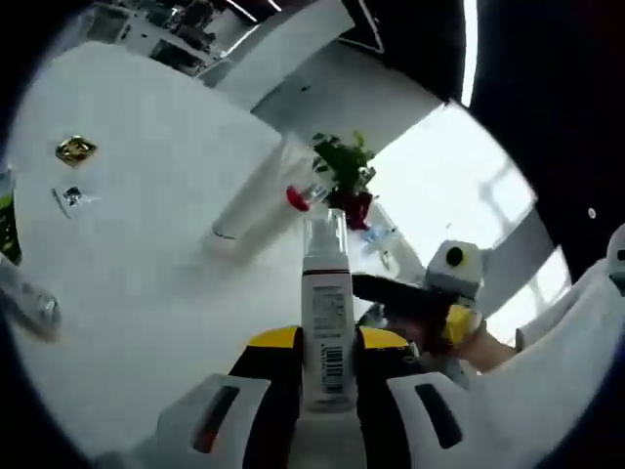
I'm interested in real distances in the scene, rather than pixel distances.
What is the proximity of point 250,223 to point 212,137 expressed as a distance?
388mm

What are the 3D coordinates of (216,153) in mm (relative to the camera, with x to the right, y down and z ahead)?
(-251, -201, 446)

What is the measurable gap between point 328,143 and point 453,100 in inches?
98.86

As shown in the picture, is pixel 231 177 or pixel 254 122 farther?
pixel 254 122

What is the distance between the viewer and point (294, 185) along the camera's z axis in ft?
0.914

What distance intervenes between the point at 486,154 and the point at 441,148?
2.140ft

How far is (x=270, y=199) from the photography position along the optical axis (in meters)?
0.256

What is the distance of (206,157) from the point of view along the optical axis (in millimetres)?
399

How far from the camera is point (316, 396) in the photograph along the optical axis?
83mm

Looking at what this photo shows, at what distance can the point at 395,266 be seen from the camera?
4.864 ft

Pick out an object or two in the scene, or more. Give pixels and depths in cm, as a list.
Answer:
- broad white matte tabletop [146, 225]: 19.6 cm

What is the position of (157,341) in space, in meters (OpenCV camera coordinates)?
(-0.151, 0.101, 0.133)

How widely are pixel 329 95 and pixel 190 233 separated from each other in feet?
10.563

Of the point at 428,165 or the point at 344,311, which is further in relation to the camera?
the point at 428,165

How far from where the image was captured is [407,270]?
2.183 metres

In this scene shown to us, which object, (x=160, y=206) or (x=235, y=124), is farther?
(x=235, y=124)

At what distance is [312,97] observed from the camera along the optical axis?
275.5cm

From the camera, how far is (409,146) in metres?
2.236
